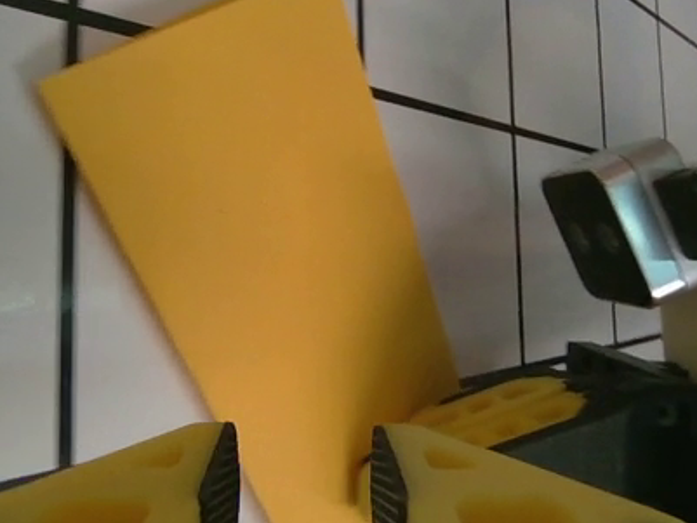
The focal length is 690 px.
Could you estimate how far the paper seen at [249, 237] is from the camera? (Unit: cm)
17.8 cm
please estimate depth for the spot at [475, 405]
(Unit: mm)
211 mm
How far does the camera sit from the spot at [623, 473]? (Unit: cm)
17.6 cm
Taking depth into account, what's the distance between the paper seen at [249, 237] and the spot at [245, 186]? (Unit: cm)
1.3 cm
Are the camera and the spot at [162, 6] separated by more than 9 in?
no
